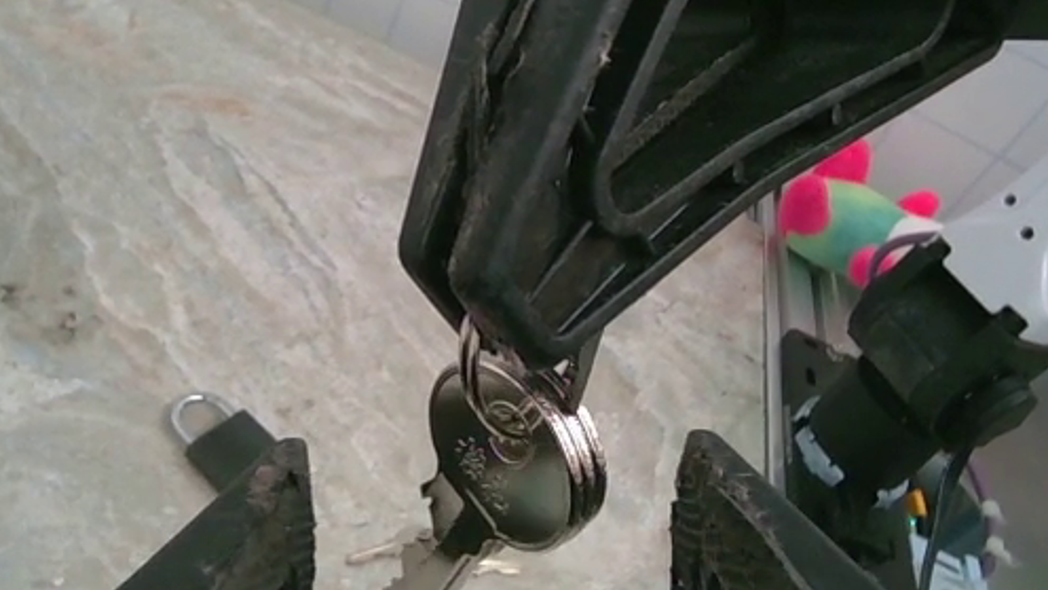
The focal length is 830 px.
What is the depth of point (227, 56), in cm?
60.4
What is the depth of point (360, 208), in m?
0.523
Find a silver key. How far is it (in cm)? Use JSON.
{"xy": [520, 493], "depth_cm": 7.8}
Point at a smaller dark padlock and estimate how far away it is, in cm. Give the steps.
Position in the image: (225, 451)
Edge pixels: (189, 459), (237, 411)
Size in pixels = √((237 − 189)² + (459 − 411)²) = 68 px
Physical size ≈ 2.7 cm
Depth = focal length × physical size / size in pixels = 830 × 2.7 / 68 = 33.0 cm
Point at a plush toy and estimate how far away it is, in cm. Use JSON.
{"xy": [835, 218], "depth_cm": 62.8}
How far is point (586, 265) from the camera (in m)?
0.073
